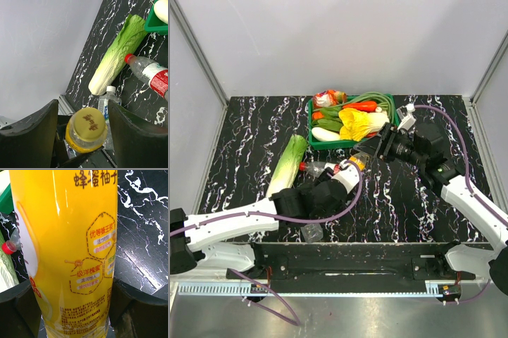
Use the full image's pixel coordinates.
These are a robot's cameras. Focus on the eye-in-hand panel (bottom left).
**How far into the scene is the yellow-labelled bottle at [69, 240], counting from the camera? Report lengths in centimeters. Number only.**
6.2

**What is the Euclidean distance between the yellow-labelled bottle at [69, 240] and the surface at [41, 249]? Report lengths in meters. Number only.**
0.015

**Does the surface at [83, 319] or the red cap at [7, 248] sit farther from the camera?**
red cap at [7, 248]

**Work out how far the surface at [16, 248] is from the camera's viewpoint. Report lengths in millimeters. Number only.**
321

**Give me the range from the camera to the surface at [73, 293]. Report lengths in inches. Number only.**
2.9

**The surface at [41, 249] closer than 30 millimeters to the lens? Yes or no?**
No.

